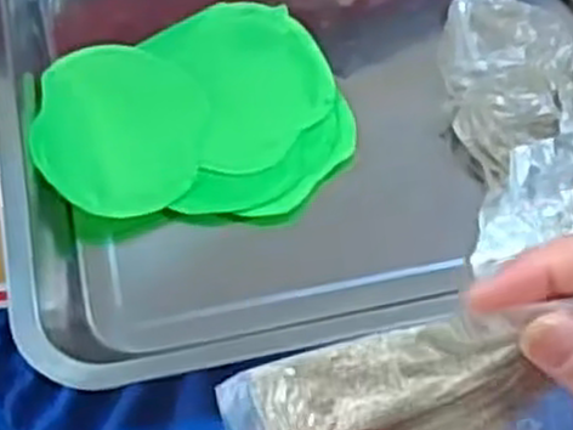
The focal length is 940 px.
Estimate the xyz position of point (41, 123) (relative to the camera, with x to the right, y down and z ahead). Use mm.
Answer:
(-113, -42, 457)

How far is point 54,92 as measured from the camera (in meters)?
0.469

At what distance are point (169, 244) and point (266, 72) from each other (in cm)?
10.2

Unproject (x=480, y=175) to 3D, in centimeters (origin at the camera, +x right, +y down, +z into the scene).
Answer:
(9.7, -2.0, 46.6)

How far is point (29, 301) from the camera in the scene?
405mm

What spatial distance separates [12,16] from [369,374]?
31.5cm

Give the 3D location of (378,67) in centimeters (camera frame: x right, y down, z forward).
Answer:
(4.9, -7.7, 49.7)

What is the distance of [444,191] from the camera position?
18.20 inches

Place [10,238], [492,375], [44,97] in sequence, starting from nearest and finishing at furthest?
[492,375], [10,238], [44,97]

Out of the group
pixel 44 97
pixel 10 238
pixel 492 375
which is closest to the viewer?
pixel 492 375

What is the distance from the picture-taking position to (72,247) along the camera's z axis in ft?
1.464

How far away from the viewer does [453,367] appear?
0.246 m

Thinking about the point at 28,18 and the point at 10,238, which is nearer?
the point at 10,238

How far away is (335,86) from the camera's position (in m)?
0.484

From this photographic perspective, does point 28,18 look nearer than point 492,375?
No

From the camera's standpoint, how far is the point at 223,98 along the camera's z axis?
480 mm

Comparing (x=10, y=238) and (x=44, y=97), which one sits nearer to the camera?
(x=10, y=238)

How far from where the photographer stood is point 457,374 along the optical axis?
246 millimetres

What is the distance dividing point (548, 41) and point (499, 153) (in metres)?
0.075

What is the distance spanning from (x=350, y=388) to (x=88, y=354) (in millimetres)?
183

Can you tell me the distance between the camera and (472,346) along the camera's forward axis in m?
0.246

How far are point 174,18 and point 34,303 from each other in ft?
0.609

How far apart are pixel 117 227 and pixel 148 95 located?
6.8 centimetres
